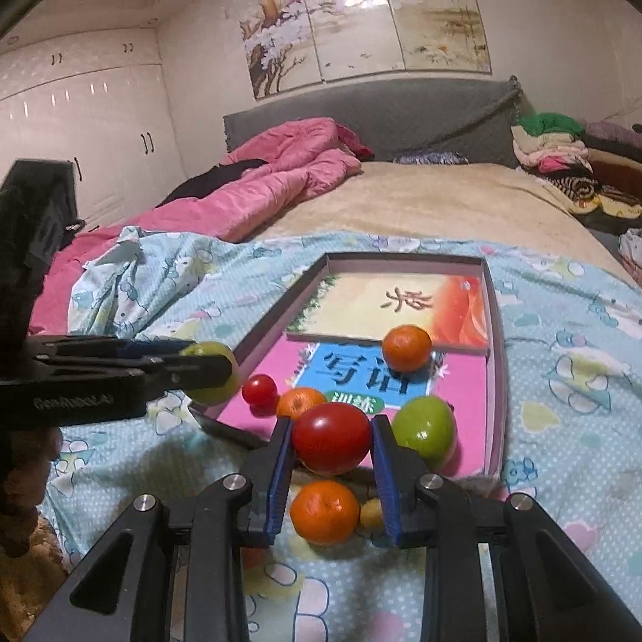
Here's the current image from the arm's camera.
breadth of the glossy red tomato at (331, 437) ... 29 millimetres
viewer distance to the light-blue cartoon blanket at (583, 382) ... 193 millimetres
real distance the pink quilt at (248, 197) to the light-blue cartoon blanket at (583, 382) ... 790 millimetres
